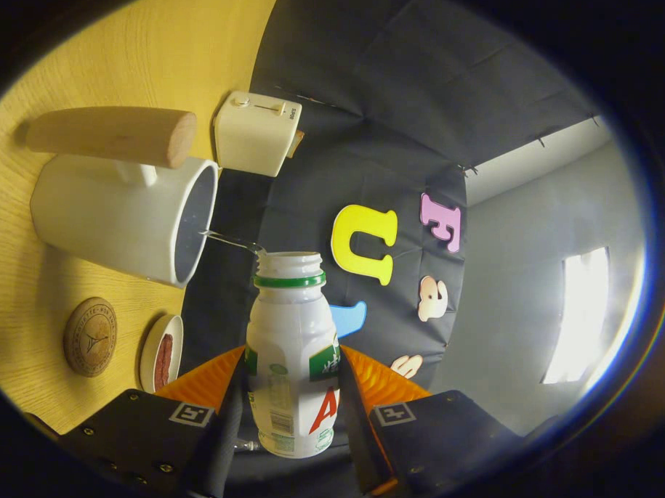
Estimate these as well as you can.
(1) Tell me the distance between the camera and the bottle. Measure in cm. Roughly is fine. Tell me briefly.
Solution: 10 cm.
(2) the depth at the point at x=405, y=361? Measure in cm. Roughly is fine. Tell me briefly.
Solution: Roughly 85 cm.
(3) Any cup in view?
Solution: yes
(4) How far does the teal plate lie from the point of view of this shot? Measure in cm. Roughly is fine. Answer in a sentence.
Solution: I can't see the teal plate here.
(5) If I'm looking through this camera, how far away is the point at x=299, y=307? Measure in cm. Roughly is fine. Answer in a sentence.
Solution: It's 11 cm away.
